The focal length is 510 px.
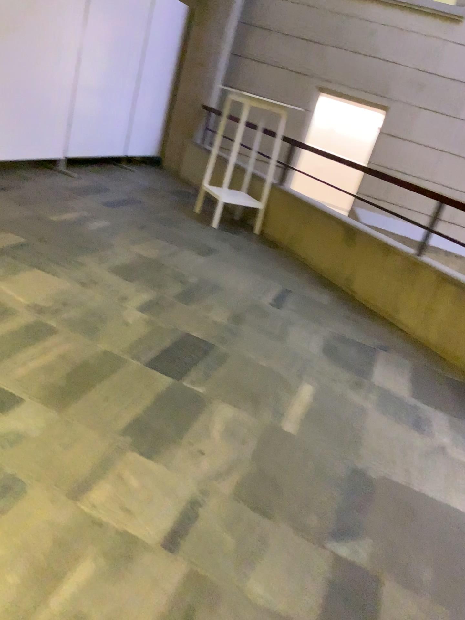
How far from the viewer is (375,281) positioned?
3822 millimetres

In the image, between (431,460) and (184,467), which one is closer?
(184,467)

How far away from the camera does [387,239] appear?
3873 millimetres

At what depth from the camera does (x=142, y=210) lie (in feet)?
15.2

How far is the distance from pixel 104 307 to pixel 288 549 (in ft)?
5.16

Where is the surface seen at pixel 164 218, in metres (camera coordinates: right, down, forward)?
(-0.60, -0.76, 4.60)

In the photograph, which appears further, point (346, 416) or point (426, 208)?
point (426, 208)

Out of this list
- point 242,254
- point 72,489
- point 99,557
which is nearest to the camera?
point 99,557

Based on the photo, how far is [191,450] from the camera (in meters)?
1.81

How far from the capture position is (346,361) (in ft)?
9.43

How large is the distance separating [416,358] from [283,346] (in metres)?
0.94

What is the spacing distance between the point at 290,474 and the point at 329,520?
0.71ft

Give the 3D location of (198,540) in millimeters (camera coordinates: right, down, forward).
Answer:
(-94, 671, 1457)

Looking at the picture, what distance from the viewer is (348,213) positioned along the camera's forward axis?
4285 millimetres

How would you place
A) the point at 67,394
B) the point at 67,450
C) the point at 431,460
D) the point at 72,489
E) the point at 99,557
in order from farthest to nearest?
the point at 431,460
the point at 67,394
the point at 67,450
the point at 72,489
the point at 99,557

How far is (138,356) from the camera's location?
2.30 meters

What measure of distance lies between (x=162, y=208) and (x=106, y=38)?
1724mm

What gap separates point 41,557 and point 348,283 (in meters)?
3.20

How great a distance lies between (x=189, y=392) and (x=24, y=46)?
340cm

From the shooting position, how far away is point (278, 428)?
2.09 m

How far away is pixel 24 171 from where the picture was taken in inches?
187

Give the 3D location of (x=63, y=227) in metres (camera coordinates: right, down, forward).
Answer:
(-1.19, -0.53, 3.63)

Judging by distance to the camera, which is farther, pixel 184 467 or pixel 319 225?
pixel 319 225
